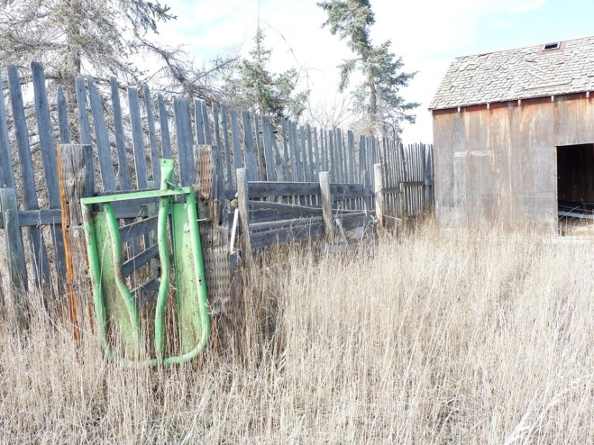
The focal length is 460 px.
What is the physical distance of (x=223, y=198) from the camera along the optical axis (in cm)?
321

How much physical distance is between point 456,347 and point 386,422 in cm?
125

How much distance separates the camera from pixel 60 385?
2670 mm

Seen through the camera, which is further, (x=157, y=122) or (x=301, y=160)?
(x=157, y=122)

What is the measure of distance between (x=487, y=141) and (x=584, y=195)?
7216 millimetres

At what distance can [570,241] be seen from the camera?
859cm

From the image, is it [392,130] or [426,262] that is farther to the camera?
[392,130]

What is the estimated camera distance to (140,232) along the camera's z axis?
3304 mm

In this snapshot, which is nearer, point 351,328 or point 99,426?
point 99,426

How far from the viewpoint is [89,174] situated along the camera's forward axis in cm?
291

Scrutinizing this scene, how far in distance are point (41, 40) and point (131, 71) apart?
5.56 ft

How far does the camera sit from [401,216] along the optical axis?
1224 centimetres

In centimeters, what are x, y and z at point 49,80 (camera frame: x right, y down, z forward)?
(-501, -286, 908)

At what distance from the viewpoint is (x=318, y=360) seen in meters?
3.04

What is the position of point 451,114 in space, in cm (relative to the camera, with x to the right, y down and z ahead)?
(355, -248, 1071)

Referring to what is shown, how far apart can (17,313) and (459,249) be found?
6010 mm

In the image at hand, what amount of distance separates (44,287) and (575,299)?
4.95m

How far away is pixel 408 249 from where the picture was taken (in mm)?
6734

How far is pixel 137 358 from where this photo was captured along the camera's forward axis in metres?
2.81

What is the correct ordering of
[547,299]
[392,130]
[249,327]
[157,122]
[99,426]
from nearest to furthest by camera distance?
1. [99,426]
2. [249,327]
3. [547,299]
4. [157,122]
5. [392,130]

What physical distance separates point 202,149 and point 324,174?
4008mm

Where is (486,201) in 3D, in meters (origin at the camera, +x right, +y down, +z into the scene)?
(4.26, -0.47, 10.46)

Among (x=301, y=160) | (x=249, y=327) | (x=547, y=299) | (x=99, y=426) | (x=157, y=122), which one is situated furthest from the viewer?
(x=157, y=122)
